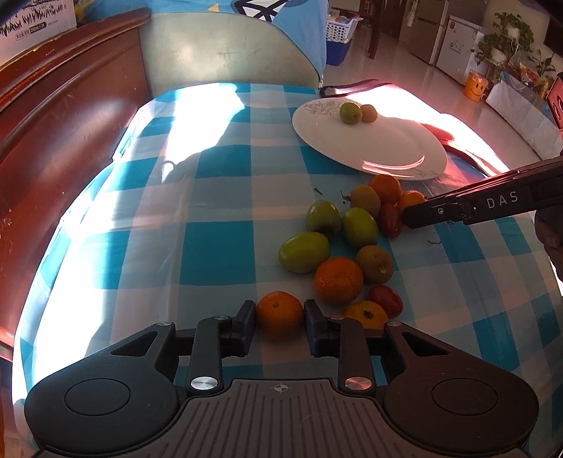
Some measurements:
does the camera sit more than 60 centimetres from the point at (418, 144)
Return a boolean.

false

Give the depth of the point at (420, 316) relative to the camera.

It's roughly 17.2 centimetres from the lens.

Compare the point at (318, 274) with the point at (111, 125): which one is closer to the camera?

the point at (318, 274)

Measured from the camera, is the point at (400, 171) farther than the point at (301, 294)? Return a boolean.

true

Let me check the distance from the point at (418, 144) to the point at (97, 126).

About 41.0 centimetres.

